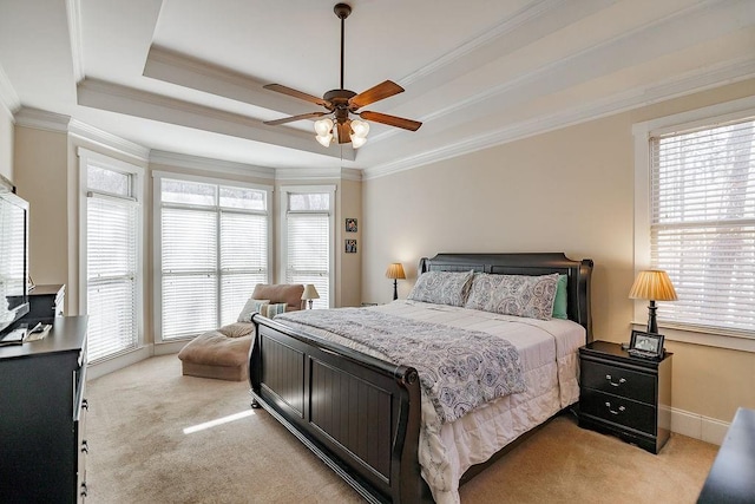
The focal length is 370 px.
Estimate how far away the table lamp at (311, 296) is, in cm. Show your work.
Endpoints: (310, 283), (310, 309)
Real span ≈ 34.7 cm
Span in pixels = 309 - 283 = 26 px
Distance from the camera = focal length · real span / span in pixels = 370 · 34.7 / 26 = 493.8 cm
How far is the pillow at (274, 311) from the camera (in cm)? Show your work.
Endpoints: (260, 311), (286, 309)
Real span ≈ 34.0 cm
Span in pixels = √((286 - 260)² + (311 - 309)²) = 26 px
Distance from the camera = focal length · real span / span in pixels = 370 · 34.0 / 26 = 483.8 cm
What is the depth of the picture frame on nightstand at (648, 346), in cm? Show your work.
Endpoints: (629, 343), (664, 349)
Real span ≈ 27.1 cm
Span in pixels = √((664 - 629)² + (349 - 343)²) = 36 px
Distance from the camera = focal length · real span / span in pixels = 370 · 27.1 / 36 = 278.5 cm
